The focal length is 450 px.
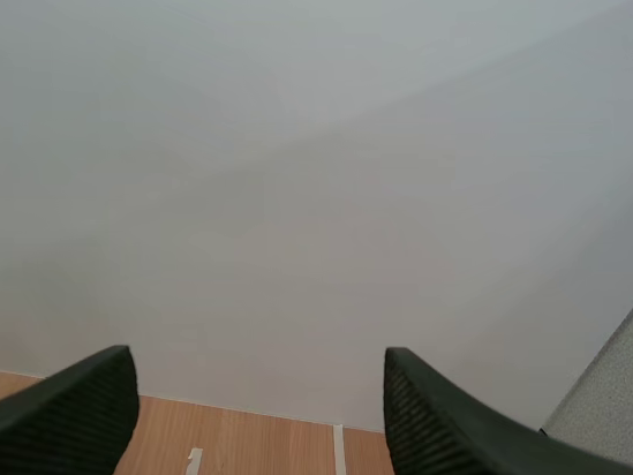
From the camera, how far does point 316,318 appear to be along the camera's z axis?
46.5cm

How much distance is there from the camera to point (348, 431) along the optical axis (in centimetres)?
54.7

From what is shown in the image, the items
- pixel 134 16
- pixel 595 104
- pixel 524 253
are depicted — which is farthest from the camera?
pixel 524 253

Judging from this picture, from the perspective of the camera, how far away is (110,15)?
0.315 m

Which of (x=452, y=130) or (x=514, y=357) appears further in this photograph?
(x=514, y=357)

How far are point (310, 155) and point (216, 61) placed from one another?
10.2 cm

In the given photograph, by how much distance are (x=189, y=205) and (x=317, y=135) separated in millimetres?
129

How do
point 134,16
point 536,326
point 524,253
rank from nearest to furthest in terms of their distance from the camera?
1. point 134,16
2. point 524,253
3. point 536,326

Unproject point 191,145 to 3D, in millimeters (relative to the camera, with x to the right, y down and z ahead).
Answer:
(-102, -75, 367)

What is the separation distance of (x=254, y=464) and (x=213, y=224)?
270 mm

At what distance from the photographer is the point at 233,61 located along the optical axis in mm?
334

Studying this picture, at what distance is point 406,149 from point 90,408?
0.327 metres

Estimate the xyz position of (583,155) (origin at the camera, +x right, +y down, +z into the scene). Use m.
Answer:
(0.228, -0.071, 0.383)

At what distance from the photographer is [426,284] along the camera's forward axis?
0.446 meters

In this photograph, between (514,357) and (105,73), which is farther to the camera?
(514,357)

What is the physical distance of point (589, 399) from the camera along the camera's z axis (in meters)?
0.507

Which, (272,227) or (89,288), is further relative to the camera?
(89,288)

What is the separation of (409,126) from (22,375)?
1.640 ft

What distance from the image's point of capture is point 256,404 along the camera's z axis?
1.740ft

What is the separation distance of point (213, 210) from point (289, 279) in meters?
0.101

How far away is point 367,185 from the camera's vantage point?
15.33 inches

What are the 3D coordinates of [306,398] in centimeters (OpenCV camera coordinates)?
(-1.2, 19.1, 52.7)

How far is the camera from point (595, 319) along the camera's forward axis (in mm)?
476
